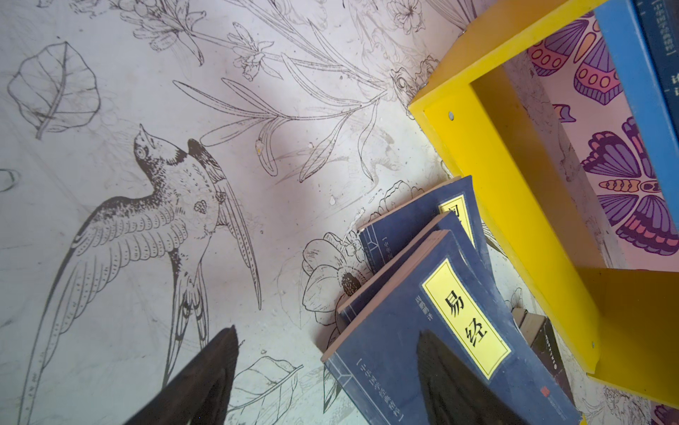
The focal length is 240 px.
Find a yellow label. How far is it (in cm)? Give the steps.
Pixel: (486, 347)
Edge pixels: (434, 272), (498, 365)
Span in pixels = sqrt((498 - 434)^2 + (365 - 272)^2) = 113 px
Real span ≈ 9.0 cm
Depth = focal length * real span / span in pixels = 240 * 9.0 / 113 = 19.1 cm
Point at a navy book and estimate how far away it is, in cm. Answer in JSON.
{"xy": [442, 295], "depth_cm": 18.7}
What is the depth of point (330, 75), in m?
0.208
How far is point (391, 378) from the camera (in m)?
0.165
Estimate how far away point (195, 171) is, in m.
0.148
